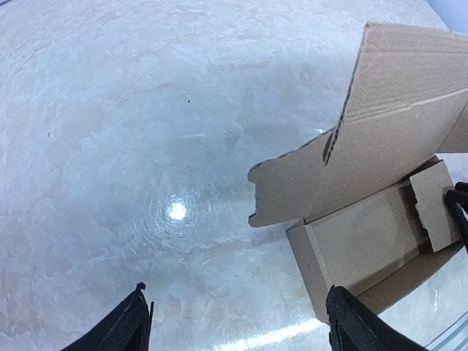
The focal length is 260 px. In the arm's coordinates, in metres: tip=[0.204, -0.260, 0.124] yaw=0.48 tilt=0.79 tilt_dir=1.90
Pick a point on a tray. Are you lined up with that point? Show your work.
Tray: at (358, 245)
Where the gripper would land if it went straight down: (217, 280)
Error right in the image ≈ 0.139 m
Error up in the image ≈ 0.023 m
Image right, in the arm's axes = (cos(yaw), sin(yaw)) = (cos(0.48), sin(0.48)) = (0.887, 0.462)
Image up, in the arm's axes = (-sin(yaw), cos(yaw)) = (-0.462, 0.887)
Move = error right · image right + error up · image up = 0.139 · (0.887, 0.462) + 0.023 · (-0.462, 0.887) = (0.113, 0.085) m
Target = tip + move = (0.204, -0.260) + (0.113, 0.085) = (0.317, -0.175) m
Length of the move = √(0.113² + 0.085²) = 0.141 m
Lined up (within 0.02 m)? 0.141 ≥ 0.02, so no
